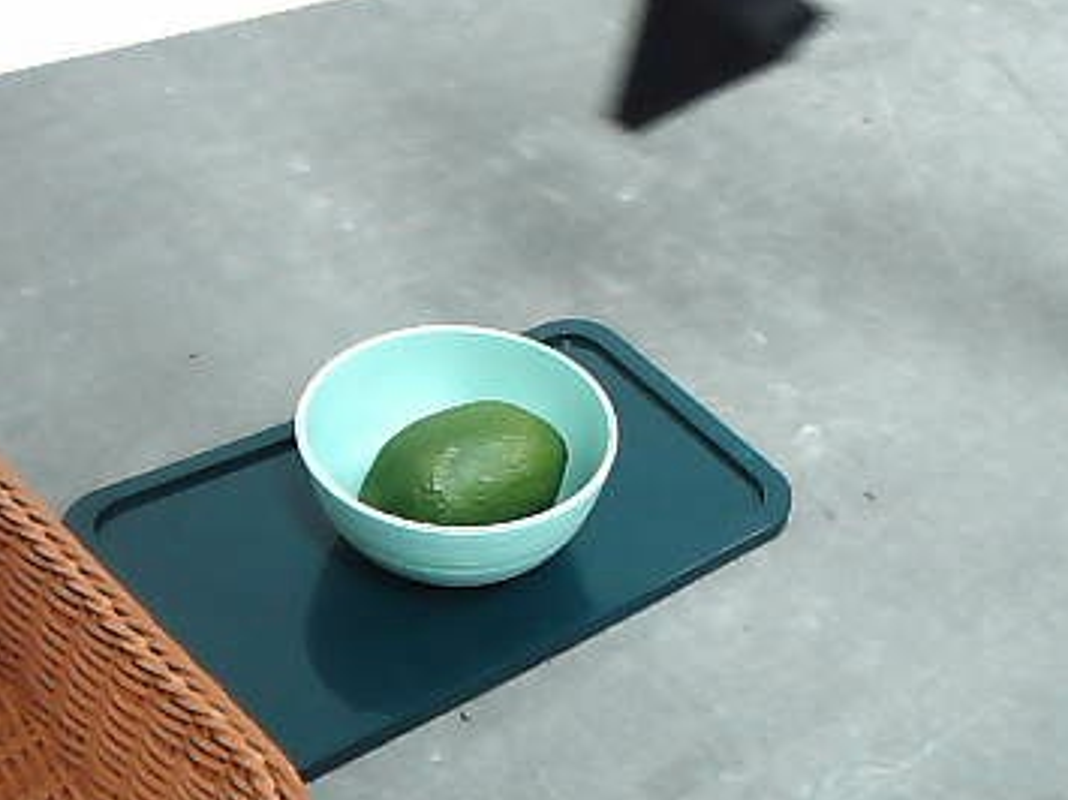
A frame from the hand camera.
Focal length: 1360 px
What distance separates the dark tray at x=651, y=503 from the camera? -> The depth is 57.1 cm.
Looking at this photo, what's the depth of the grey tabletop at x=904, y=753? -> It's roughly 49.6 cm from the lens.
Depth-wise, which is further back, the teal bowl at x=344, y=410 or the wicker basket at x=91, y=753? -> The teal bowl is further away.
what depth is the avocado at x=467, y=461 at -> Roughly 50.6 cm from the viewpoint.
